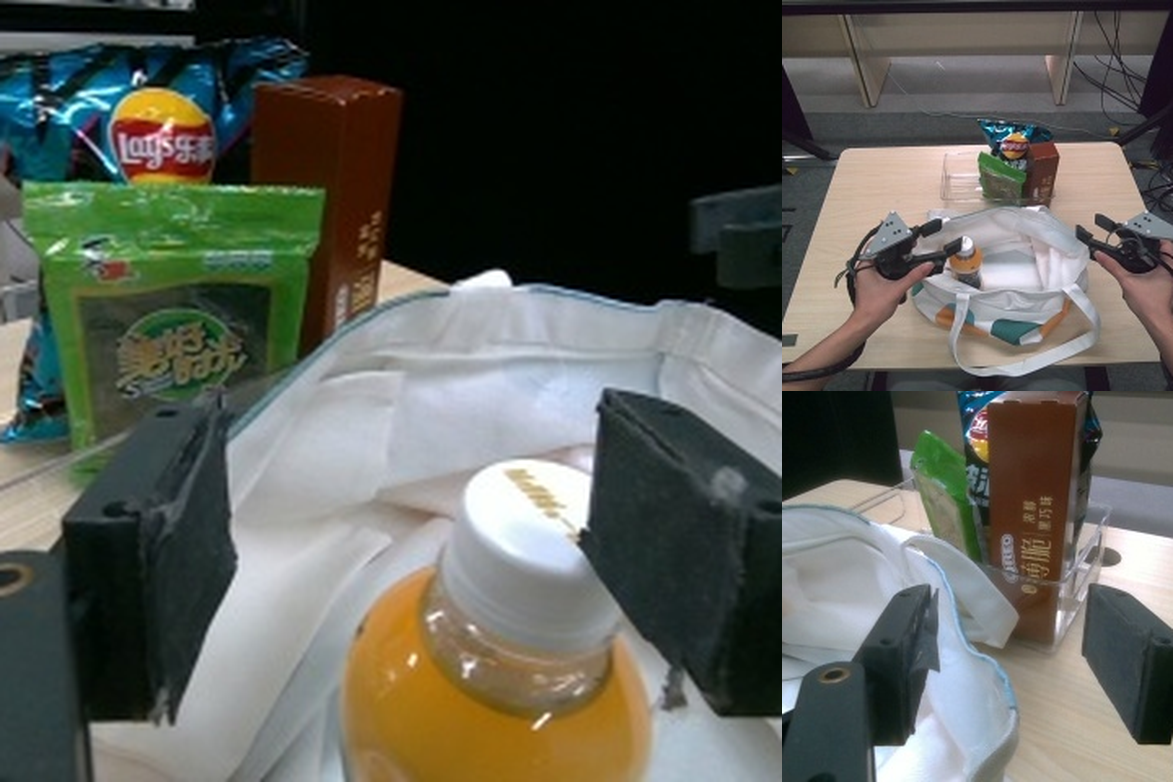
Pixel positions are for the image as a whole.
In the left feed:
| the bottle located at (499, 669) distance to camera | 0.12 m |
| depth to the spot at pixel (673, 595) | 0.08 m |
| the spot at pixel (82, 551) depth (from camera) | 0.07 m |
| greater camera distance (the spot at pixel (134, 699), the spot at pixel (379, 353)) | the spot at pixel (379, 353) |
| the spot at pixel (574, 529) vs the spot at pixel (82, 663) nearer camera | the spot at pixel (82, 663) |
| distance camera to the spot at pixel (673, 627) | 0.08 m |
